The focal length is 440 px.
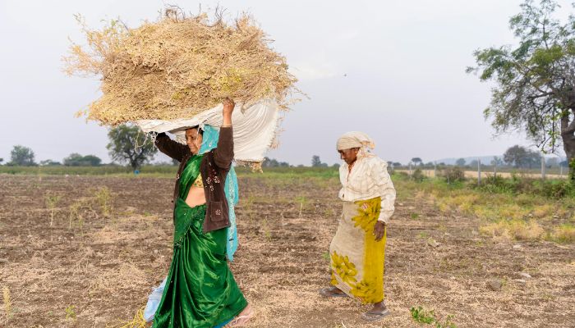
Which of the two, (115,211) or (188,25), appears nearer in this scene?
(188,25)

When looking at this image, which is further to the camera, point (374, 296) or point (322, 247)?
point (322, 247)

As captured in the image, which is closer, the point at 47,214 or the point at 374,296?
the point at 374,296

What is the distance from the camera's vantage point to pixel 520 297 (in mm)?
4289

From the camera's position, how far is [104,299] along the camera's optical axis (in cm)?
408

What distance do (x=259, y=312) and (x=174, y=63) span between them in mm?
2185

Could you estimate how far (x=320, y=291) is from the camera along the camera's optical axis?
14.0 feet

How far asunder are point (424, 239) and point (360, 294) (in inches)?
146

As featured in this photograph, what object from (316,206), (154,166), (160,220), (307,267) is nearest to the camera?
(307,267)

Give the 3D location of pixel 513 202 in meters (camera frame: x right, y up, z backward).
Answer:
(6.63, -1.14, -12.80)

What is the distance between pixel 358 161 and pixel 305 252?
2674mm

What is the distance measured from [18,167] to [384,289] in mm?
56742

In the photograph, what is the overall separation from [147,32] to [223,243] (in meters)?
1.68

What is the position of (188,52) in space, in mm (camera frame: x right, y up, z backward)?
(-727, 824, -3211)

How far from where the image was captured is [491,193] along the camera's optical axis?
1570cm

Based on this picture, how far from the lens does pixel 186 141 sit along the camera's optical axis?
3.53 metres

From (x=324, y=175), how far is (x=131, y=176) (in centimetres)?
1654

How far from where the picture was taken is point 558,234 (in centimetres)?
734

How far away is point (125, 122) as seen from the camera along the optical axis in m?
3.18

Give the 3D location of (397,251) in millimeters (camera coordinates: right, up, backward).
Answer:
(1569, -1252, -6254)

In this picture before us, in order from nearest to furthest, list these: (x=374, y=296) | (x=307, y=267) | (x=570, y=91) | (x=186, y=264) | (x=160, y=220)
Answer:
(x=186, y=264), (x=374, y=296), (x=307, y=267), (x=160, y=220), (x=570, y=91)

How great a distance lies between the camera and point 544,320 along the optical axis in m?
3.71

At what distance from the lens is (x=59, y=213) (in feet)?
33.0
